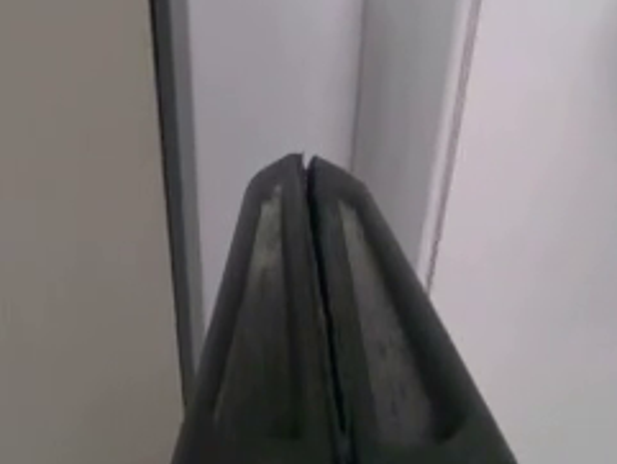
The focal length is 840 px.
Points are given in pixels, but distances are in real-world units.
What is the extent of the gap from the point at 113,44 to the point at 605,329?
1.480ft

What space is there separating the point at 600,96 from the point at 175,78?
0.872 ft

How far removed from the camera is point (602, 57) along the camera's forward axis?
0.534 metres

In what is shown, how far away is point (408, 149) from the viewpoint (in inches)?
25.52

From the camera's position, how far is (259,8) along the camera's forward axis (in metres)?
0.781

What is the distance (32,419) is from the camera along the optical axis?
0.702 meters

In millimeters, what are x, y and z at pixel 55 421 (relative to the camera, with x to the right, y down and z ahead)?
(-215, 159, 707)

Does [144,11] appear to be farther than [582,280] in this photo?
No

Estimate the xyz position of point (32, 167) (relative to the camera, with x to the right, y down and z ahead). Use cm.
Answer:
(-17.9, -4.1, 53.8)

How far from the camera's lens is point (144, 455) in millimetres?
747

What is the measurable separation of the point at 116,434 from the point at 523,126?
1.372 feet

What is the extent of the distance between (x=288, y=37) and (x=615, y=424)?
461 millimetres

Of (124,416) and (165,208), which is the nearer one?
(165,208)

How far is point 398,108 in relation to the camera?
67.2 centimetres

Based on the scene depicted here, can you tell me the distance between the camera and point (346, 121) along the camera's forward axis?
87.1 centimetres

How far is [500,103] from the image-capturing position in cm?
54.7

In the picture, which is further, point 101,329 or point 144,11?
point 101,329

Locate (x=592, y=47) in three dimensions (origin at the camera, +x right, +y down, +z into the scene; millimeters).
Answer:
(168, -111, 529)

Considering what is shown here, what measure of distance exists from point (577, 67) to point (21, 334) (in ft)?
1.418

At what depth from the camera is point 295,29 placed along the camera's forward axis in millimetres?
799

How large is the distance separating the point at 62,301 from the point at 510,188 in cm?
32.7
